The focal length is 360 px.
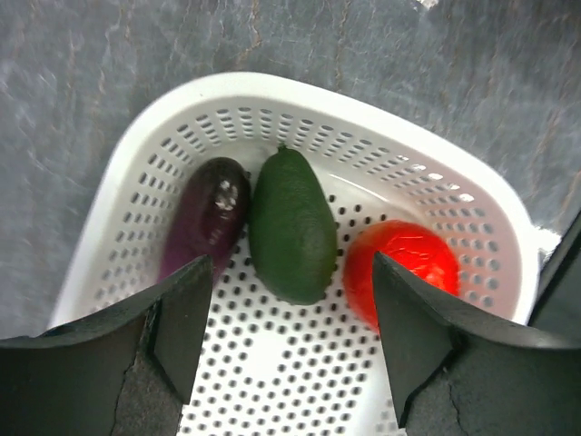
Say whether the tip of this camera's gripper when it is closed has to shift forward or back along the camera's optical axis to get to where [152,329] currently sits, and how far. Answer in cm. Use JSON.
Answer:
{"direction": "back", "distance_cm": 6.3}

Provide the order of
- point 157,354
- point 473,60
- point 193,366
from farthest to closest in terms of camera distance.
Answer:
point 473,60, point 193,366, point 157,354

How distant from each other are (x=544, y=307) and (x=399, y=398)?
0.258 metres

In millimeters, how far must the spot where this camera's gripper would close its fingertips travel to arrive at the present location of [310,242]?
59

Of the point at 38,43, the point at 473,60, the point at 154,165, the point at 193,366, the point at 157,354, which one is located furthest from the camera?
the point at 473,60

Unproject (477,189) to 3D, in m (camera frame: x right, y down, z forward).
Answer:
(0.098, -0.016, 0.192)

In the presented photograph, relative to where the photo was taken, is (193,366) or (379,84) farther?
(379,84)

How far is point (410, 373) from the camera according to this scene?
0.099 meters

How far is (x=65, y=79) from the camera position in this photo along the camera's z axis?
0.808 ft

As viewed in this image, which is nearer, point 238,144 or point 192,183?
point 192,183

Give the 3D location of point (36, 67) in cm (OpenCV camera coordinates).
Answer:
(-18.0, -10.5, 24.4)

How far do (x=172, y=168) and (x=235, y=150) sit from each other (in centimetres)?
5.0

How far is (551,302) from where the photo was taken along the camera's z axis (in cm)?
29.6

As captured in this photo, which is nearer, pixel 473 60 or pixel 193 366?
pixel 193 366

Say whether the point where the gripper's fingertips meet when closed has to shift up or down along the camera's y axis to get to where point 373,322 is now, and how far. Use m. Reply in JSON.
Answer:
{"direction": "down", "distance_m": 0.046}

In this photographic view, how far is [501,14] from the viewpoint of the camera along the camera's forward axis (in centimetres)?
26.7

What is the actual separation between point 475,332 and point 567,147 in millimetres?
291

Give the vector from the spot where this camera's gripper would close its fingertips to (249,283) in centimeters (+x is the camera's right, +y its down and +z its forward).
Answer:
(-3.3, 3.0, 11.7)

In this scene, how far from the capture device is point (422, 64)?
26.6 centimetres

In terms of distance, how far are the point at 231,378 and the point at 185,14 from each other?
0.884 ft

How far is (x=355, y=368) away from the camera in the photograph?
0.282m

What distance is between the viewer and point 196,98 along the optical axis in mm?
171

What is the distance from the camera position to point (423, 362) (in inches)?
3.50

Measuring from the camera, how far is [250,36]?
0.832 feet

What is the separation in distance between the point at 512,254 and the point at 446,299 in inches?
5.21

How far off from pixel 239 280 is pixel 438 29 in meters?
0.240

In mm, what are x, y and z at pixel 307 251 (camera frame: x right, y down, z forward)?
(7, 19, 208)
